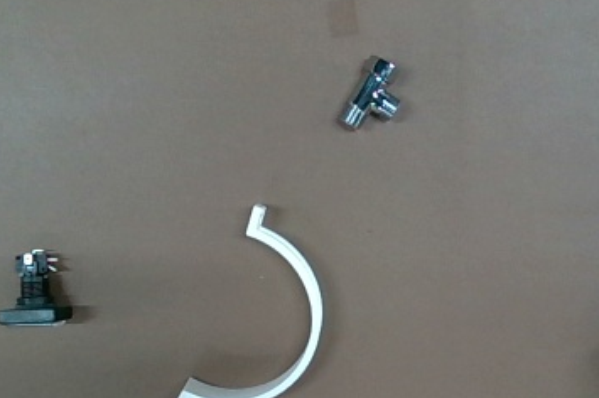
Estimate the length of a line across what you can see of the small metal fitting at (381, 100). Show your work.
Actual size ≈ 3.4 cm
Edge pixels: (359, 90), (396, 108)
Size in pixels = √((396 - 359)² + (108 - 90)²) = 41 px
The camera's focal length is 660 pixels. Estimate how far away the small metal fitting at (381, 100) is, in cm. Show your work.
Depth = focal length × actual size / size in pixels = 660 × 3.4 / 41 = 54.7 cm
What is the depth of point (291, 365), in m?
0.573
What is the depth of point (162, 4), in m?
0.528
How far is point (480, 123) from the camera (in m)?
0.535
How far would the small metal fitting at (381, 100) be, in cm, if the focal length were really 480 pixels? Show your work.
Depth = focal length × actual size / size in pixels = 480 × 3.4 / 41 = 39.8 cm
